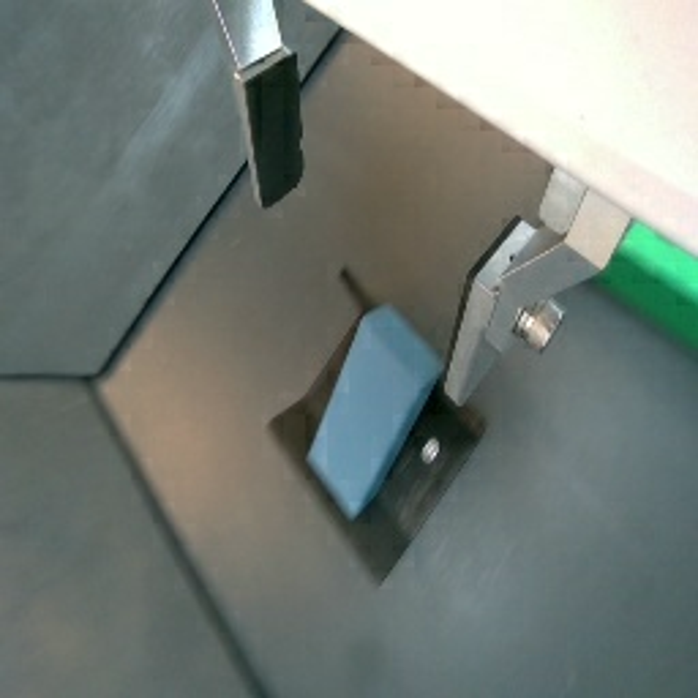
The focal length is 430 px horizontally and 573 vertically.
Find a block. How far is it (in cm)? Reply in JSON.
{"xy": [388, 374], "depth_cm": 25.6}
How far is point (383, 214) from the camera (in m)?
0.369
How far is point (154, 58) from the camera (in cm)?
37.0
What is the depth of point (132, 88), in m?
0.371
